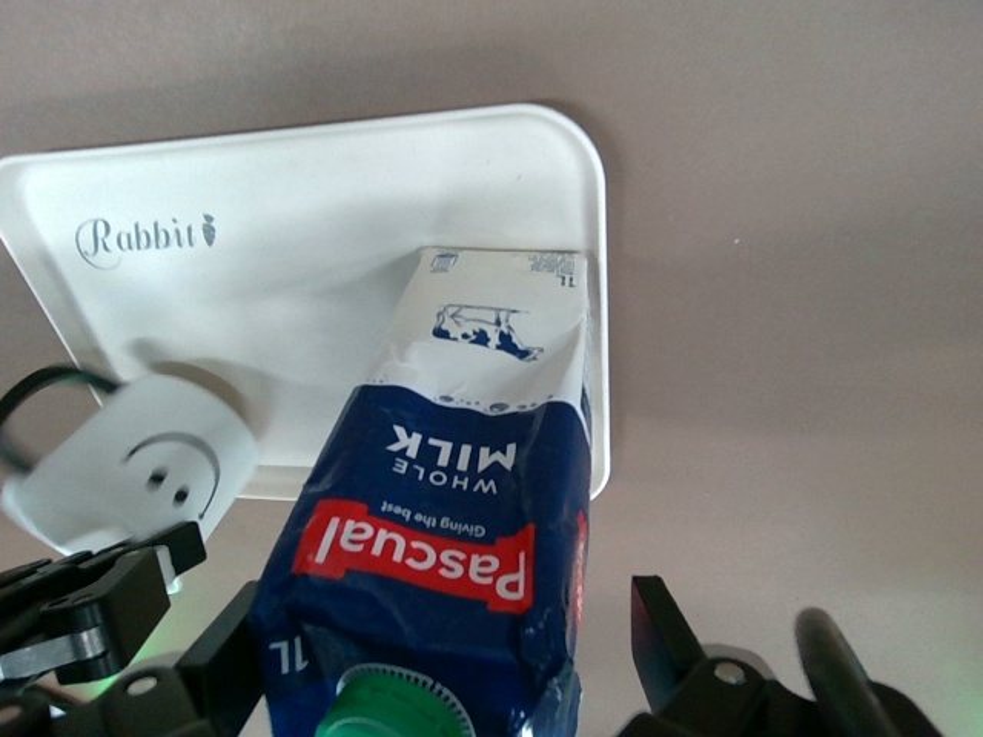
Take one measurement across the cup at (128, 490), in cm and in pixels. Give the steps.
Real size ≈ 11.1 cm
Endpoints: (58, 550), (229, 407)
Size in pixels = √((229 − 58)² + (550 − 407)²) = 223 px
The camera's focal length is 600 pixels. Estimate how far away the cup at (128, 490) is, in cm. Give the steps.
Depth = focal length × real size ÷ size in pixels = 600 × 11.1 ÷ 223 = 29.9 cm
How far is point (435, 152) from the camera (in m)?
0.253
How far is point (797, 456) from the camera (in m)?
0.314
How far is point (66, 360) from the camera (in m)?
0.363
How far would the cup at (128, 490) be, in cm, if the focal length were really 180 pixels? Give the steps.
Depth = focal length × real size ÷ size in pixels = 180 × 11.1 ÷ 223 = 9.0 cm
